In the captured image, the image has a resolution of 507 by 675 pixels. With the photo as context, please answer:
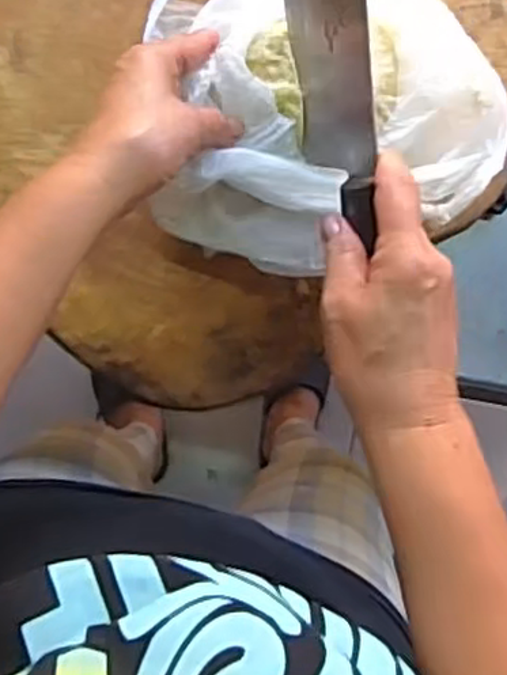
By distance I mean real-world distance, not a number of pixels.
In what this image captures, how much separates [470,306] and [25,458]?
37.4 centimetres

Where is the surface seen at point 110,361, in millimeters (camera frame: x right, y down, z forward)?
(-94, 15, 574)

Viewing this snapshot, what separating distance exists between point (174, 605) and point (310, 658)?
0.051 metres

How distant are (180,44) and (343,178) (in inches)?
4.64

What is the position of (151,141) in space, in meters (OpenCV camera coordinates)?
(-0.051, -0.098, 0.420)

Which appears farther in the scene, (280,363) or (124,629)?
(280,363)

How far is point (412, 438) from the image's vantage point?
0.417 metres

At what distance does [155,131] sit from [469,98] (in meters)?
0.187

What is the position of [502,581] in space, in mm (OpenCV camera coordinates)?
(114, 110, 404)

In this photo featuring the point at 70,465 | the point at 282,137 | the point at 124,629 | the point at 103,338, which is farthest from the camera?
the point at 70,465

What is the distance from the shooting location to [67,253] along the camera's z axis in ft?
1.333

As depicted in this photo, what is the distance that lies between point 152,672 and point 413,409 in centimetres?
18.2

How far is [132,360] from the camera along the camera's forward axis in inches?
22.74

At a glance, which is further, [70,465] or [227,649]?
[70,465]

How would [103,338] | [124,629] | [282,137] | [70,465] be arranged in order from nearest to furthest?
[124,629] < [282,137] < [103,338] < [70,465]

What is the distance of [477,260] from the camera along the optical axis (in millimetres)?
699

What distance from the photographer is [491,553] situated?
0.408 metres

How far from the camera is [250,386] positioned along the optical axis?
0.587m

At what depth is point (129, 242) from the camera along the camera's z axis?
0.565 meters

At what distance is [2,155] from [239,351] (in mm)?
203

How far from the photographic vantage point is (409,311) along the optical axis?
0.417 meters

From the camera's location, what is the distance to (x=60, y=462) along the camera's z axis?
2.175 ft
